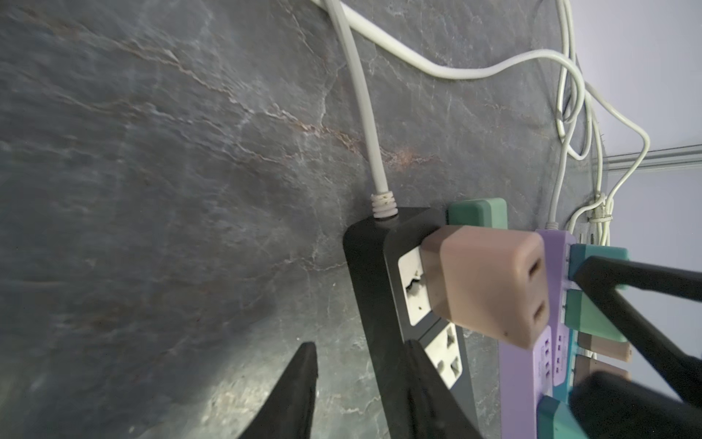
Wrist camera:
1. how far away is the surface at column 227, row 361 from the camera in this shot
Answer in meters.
0.100 m
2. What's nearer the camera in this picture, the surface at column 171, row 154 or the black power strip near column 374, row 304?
the surface at column 171, row 154
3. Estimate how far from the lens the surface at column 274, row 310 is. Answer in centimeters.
11.2 cm
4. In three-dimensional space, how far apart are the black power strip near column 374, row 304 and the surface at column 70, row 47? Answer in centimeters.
14.1 cm
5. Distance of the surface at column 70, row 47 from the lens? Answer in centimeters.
7.4 cm
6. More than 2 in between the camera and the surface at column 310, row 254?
yes
